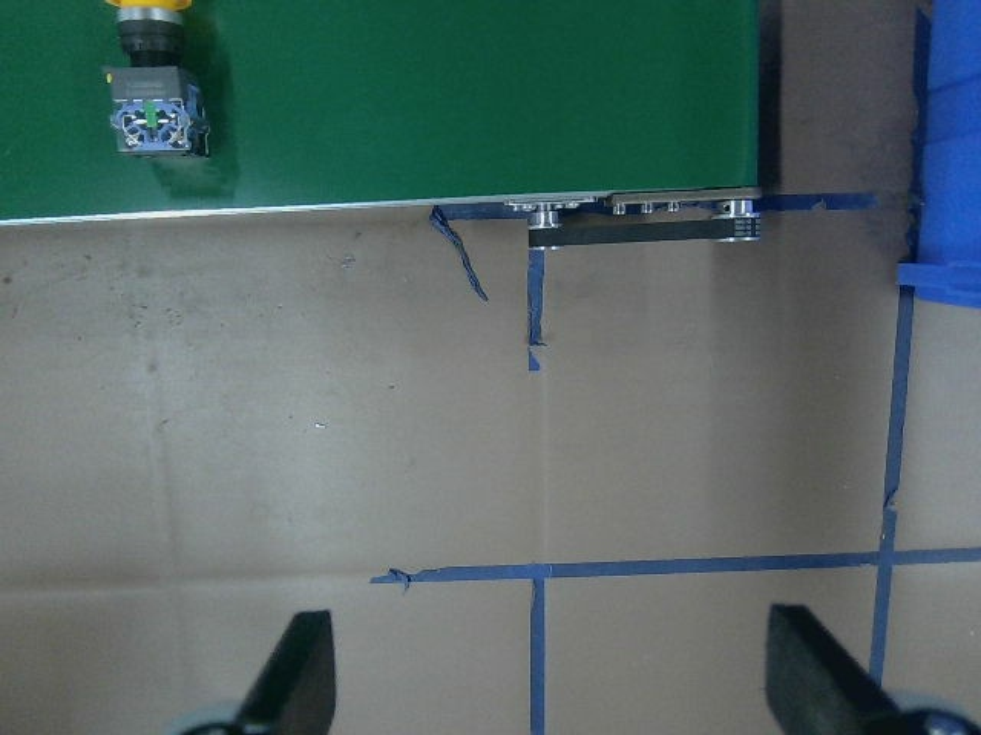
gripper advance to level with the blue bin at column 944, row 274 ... 25.6 centimeters
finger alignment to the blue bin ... 24.4 centimeters to the right, 8.3 centimeters up
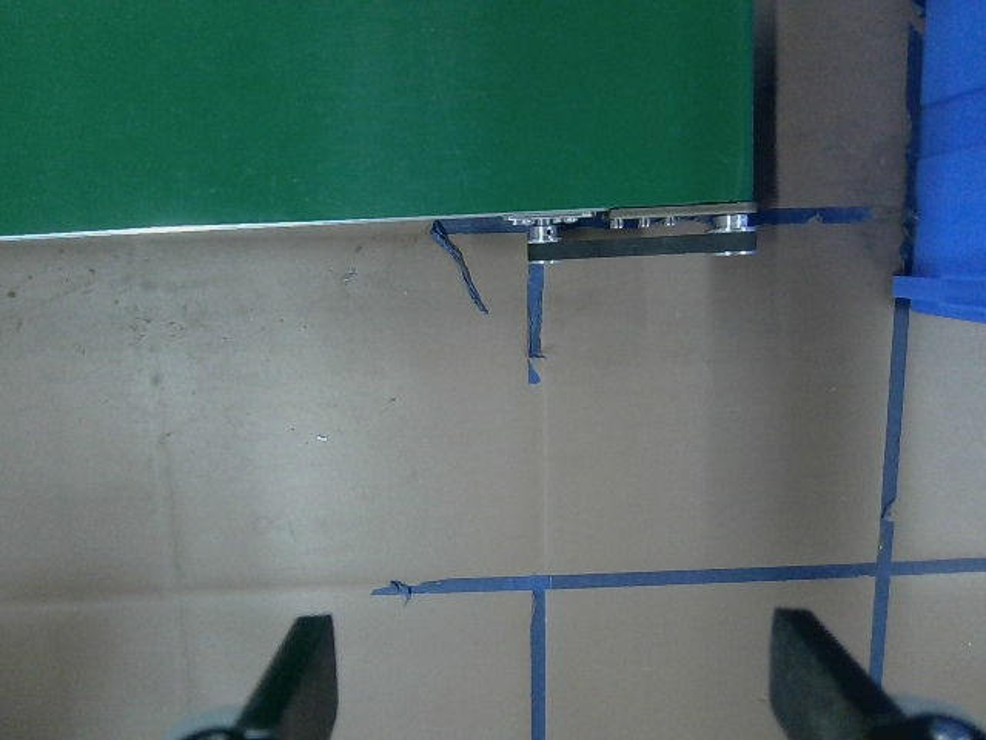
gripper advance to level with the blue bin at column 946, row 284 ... 25.8 centimeters
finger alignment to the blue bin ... 24.4 centimeters to the right, 7.9 centimeters up
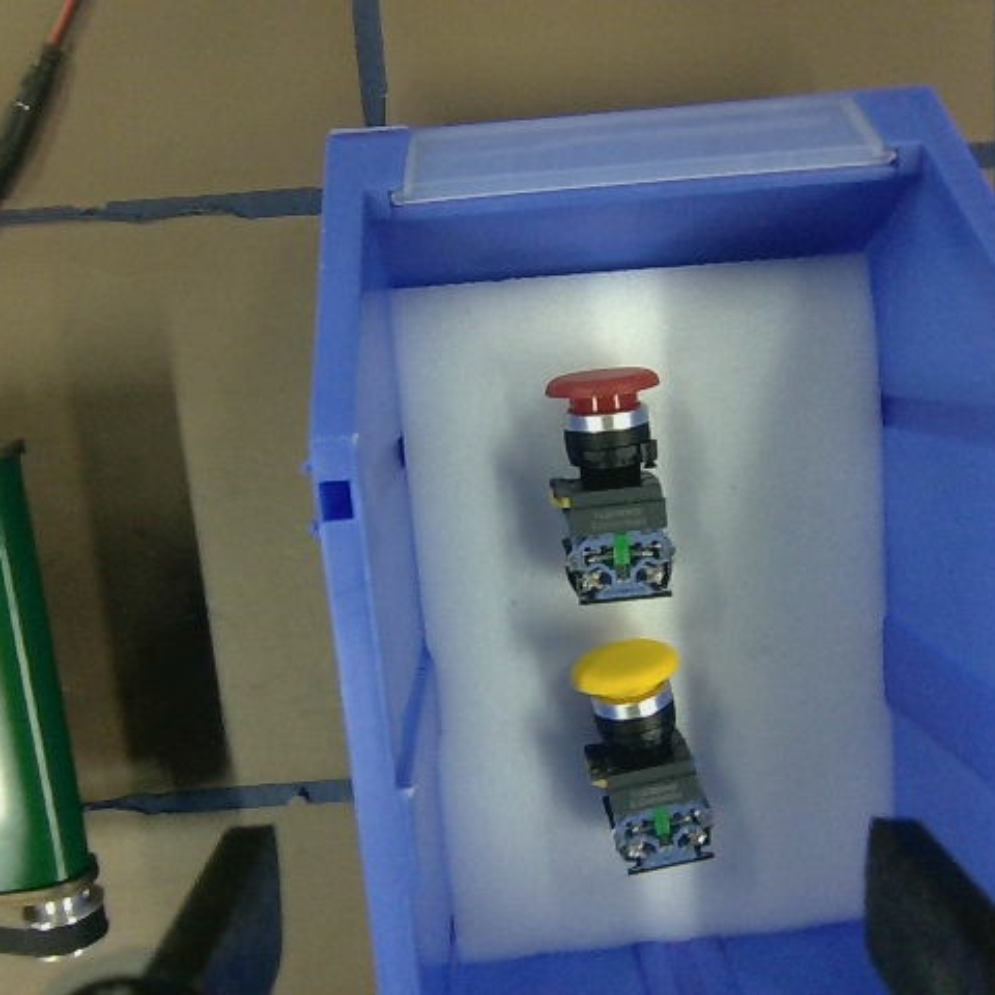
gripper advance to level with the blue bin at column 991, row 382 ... 12.9 centimeters
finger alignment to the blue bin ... 13.1 centimeters to the right, 7.7 centimeters up
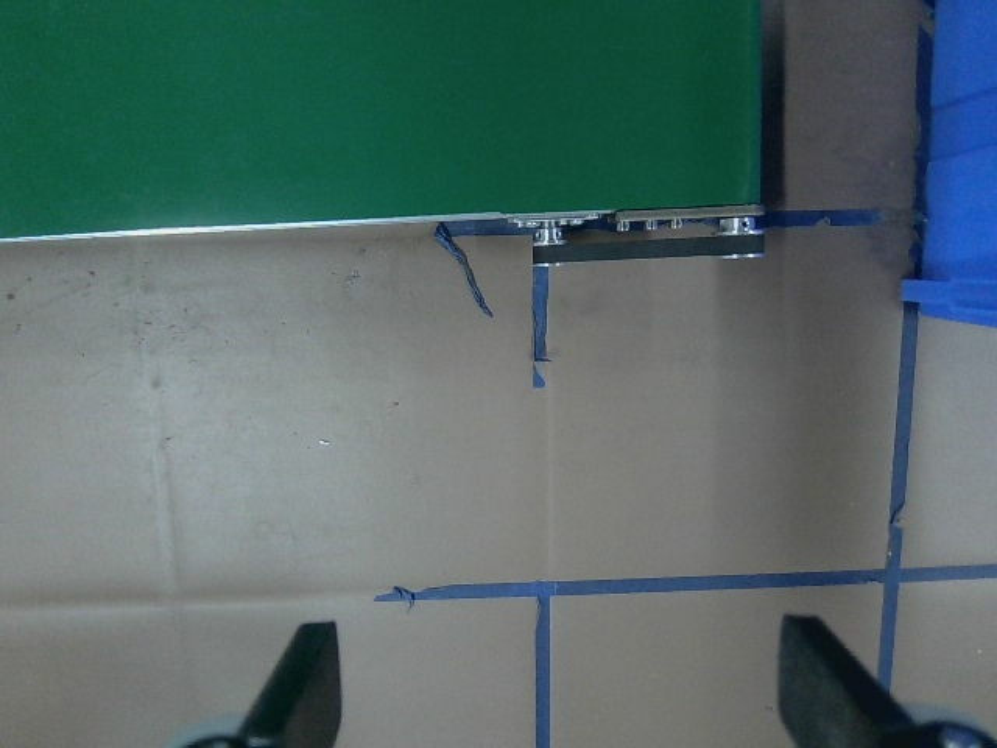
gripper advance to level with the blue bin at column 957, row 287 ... 25.7 centimeters
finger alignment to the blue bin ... 24.3 centimeters to the right, 7.9 centimeters up
